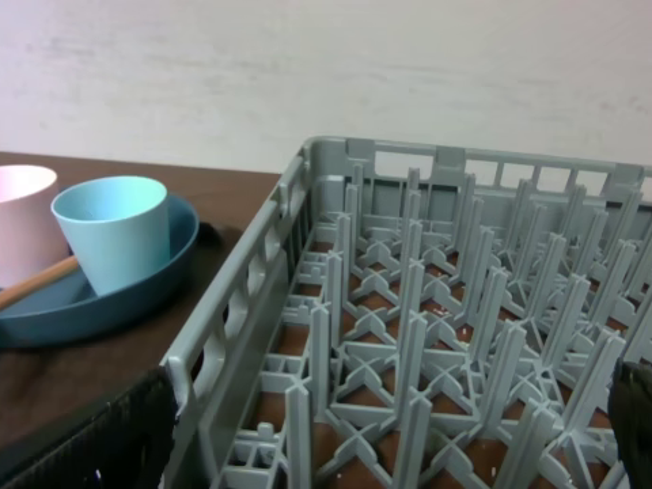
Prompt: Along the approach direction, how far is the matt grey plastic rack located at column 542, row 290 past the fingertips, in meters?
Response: Approx. 0.233 meters.

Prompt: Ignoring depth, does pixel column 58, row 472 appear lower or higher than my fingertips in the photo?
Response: Pixel column 58, row 472 is lower in the photo.

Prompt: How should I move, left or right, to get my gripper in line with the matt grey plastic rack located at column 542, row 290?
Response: Confirmed: right.

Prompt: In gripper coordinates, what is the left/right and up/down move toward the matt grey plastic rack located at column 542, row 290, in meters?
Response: It's 0.126 meters to the right and 0.109 meters down.

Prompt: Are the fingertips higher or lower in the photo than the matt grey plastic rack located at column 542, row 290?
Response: In the photo, the fingertips appear lower than the matt grey plastic rack located at column 542, row 290.

